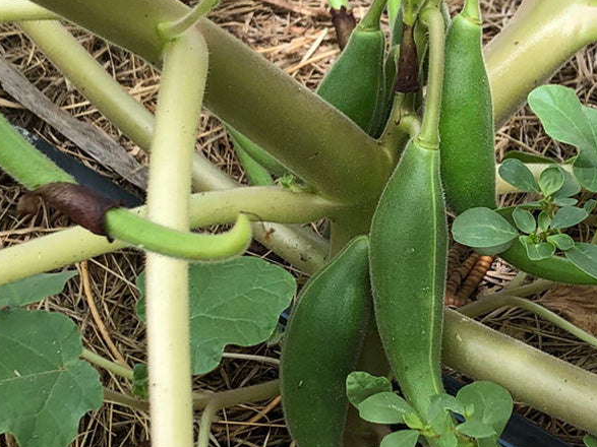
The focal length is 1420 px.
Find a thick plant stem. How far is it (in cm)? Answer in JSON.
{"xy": [128, 17], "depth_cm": 34.2}
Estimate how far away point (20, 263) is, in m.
0.349
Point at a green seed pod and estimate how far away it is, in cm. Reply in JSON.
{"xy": [325, 388], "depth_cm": 40.8}
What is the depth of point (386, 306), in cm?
38.9
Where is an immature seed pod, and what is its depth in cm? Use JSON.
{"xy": [412, 271], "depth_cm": 38.4}
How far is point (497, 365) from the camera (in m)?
0.400
